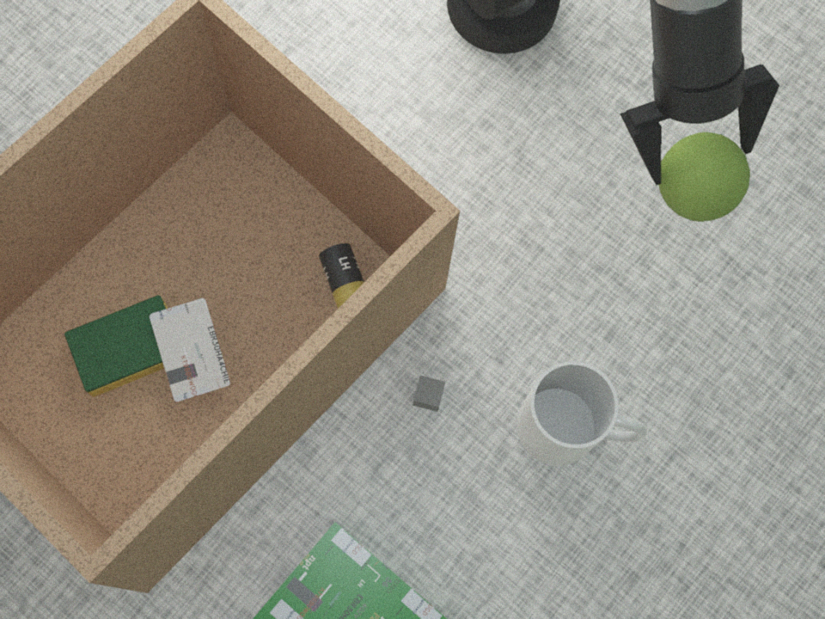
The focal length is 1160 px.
**Distance of the sponge at pixel (117, 347) from the lens?
A: 203.2 cm
B: 58.2 cm
C: 31.2 cm
D: 108.8 cm**
D

**what depth is the battery at pixel (341, 272) at
A: 110.9 cm
B: 164.6 cm
C: 74.8 cm
D: 50.4 cm**
A

**Is the block at pixel (429, 393) more distant from the camera than 50 cm?
A: Yes
B: No**
A

